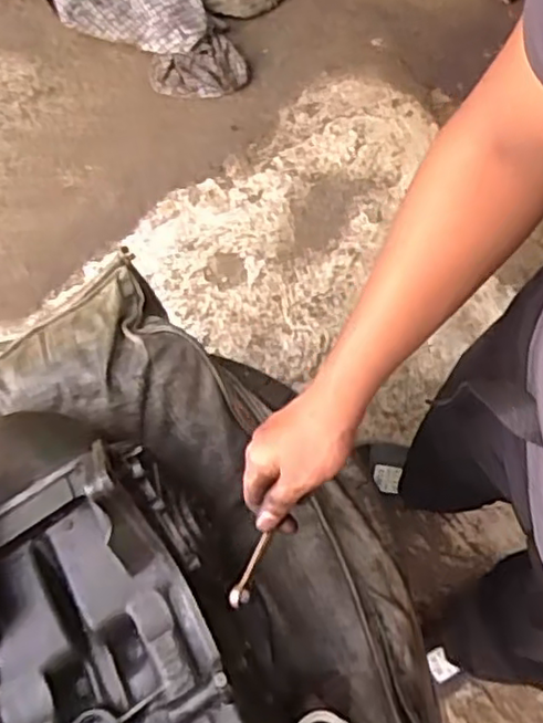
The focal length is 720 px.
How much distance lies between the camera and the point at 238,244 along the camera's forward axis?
1365 mm

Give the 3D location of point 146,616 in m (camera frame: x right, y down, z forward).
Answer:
(-0.091, 0.184, 0.577)

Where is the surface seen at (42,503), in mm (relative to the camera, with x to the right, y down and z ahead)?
(-175, 105, 595)

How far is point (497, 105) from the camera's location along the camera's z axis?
374mm

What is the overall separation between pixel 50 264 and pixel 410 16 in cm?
89.0

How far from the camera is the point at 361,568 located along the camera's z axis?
771 mm

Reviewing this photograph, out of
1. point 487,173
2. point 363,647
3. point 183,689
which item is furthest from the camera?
point 363,647

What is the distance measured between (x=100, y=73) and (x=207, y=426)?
963mm

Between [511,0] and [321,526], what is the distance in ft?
3.868

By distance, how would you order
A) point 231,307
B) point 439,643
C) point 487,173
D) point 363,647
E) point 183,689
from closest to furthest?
point 487,173
point 183,689
point 363,647
point 439,643
point 231,307

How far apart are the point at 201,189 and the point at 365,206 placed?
321 mm

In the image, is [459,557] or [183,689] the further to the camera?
[459,557]

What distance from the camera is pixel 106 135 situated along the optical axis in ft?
4.588

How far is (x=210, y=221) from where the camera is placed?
4.498ft

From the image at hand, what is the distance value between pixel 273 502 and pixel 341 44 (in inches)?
44.91

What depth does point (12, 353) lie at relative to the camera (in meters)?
0.781

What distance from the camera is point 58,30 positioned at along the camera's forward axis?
4.703 feet

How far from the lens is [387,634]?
0.750m

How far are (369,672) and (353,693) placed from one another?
0.023 meters

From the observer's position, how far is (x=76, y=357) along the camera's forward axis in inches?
29.77

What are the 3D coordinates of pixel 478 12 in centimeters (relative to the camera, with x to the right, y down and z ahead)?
(43.6, -73.4, 138.9)

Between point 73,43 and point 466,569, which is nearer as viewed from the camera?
point 466,569
